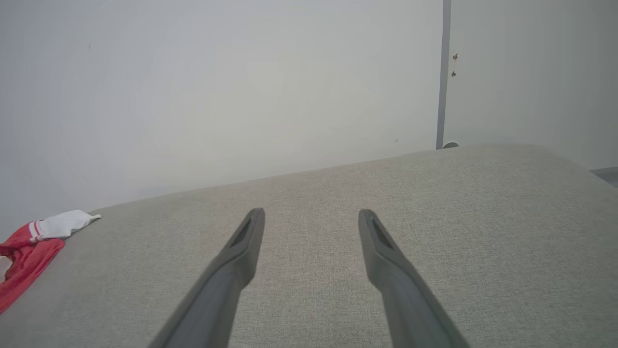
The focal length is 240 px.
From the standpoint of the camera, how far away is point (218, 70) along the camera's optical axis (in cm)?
53.9

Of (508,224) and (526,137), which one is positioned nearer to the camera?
(508,224)

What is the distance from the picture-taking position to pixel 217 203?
0.427 metres

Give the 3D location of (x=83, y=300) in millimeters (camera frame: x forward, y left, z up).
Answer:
(299, 297, -143)

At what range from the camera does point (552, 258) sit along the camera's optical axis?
212 millimetres

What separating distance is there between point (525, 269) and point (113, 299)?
1.491ft

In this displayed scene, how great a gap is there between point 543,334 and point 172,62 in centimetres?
73.2

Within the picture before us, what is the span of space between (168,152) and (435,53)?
2.300 feet

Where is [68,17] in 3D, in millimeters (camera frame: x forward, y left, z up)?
(492, 538, 390)

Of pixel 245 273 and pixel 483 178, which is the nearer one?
pixel 245 273

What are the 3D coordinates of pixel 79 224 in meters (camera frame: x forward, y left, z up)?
(0.497, 0.497, -0.070)

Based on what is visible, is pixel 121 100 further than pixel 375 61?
Yes

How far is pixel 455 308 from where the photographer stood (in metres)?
0.197

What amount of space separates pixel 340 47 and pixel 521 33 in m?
0.412

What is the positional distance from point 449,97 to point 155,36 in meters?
0.703

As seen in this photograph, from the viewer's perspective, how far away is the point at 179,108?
59.1 cm

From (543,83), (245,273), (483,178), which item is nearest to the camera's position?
(245,273)

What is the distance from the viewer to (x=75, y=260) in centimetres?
38.2

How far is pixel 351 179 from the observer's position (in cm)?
39.8

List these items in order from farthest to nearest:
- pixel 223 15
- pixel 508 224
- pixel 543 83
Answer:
pixel 543 83 → pixel 223 15 → pixel 508 224

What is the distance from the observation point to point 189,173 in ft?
2.276

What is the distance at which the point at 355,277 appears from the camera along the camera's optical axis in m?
0.239

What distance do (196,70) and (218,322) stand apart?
61.7 centimetres
